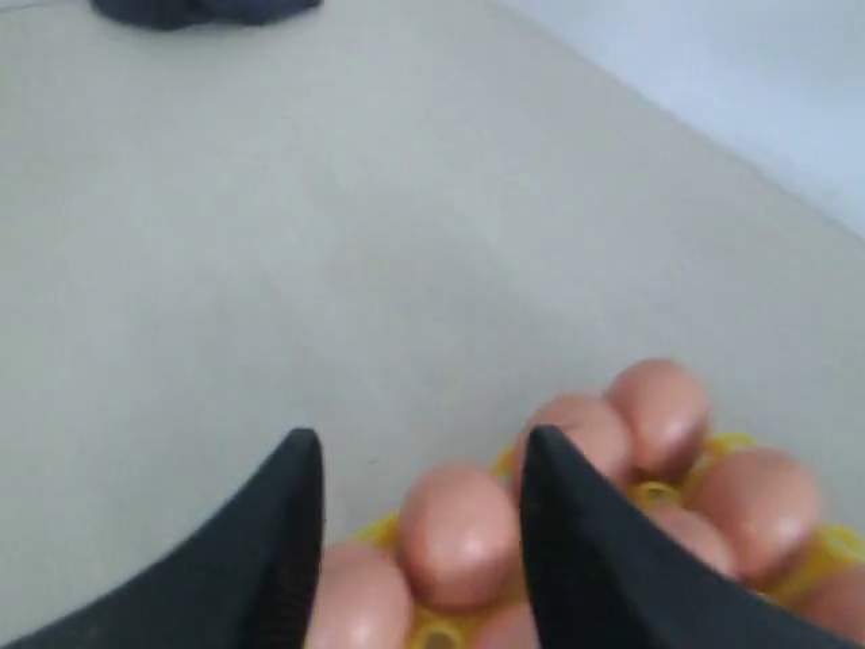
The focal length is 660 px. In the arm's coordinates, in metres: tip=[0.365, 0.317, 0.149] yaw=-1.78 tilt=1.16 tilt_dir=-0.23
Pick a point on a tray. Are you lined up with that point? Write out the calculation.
Tray: pixel (380, 532)
Spot straight below the gripper: below the image
Error right in the image: about -0.007 m
Error up in the image: about 0.048 m
Image right, in the arm's axes = (cos(yaw), sin(yaw)) = (cos(-1.78), sin(-1.78)) = (-0.208, -0.978)
Image up, in the arm's axes = (-sin(yaw), cos(yaw)) = (0.978, -0.208)
Move = error right * image right + error up * image up = -0.007 * (-0.208, -0.978) + 0.048 * (0.978, -0.208) = (0.048, -0.003) m
New position = tip + move = (0.365, 0.317) + (0.048, -0.003) = (0.413, 0.314) m
Length of the move = sqrt(0.048^2 + (-0.003)^2) = 0.048 m
Lined up (within 0.02 m)? 0.048 >= 0.02, so no
